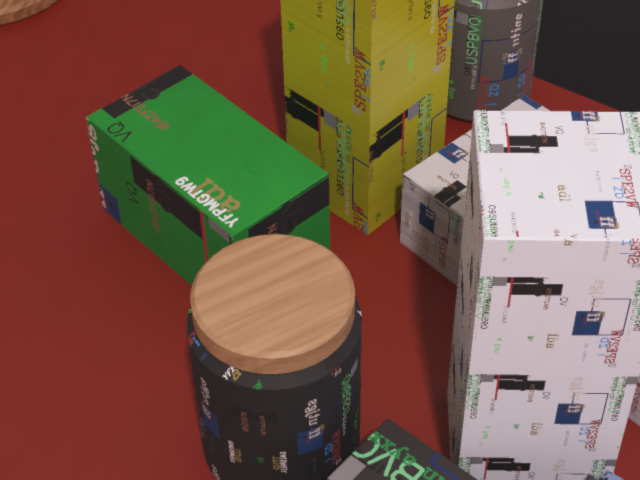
Distance, the jar located at (276, 359) to the box located at (201, 173) (meters)? Reply in plain English.
Answer:
Roughly 0.172m.
Say which is more distant from the camera: the box located at (201, 173) or the jar located at (276, 359). Reply in plain English.
Answer:
Farther: the box
Does the point at (559, 21) sit beyond the 0.9m mark from the camera? Return a boolean.
Answer:
true
Of the point at (425, 185) and the point at (202, 312), is the latter farther from the camera? Return a boolean.
Answer:
false
Depth reading at the point at (307, 336) (meters)? Reply in plain English.
Answer:
It's about 0.569m away.
From the camera's point of view, which is nearer: the point at (584, 400) or the point at (154, 357)? Reply in plain English.
Answer:
It looks like the point at (584, 400) is nearer.
Would the point at (444, 225) be more than 1.1m from the camera in this shot? Return a boolean.
Answer:
false
Distance, the point at (154, 357) to the point at (559, 21) (meters)? Reply in plain English.
Answer:
It comes to 0.712m.
